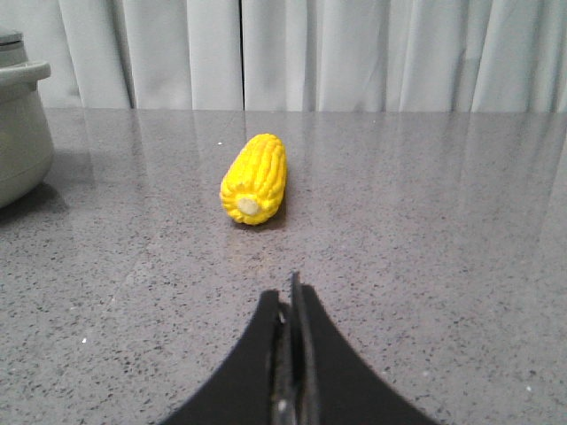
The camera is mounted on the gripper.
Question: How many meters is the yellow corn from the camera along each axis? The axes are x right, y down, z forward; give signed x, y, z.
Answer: (-0.022, -0.012, 0.339)

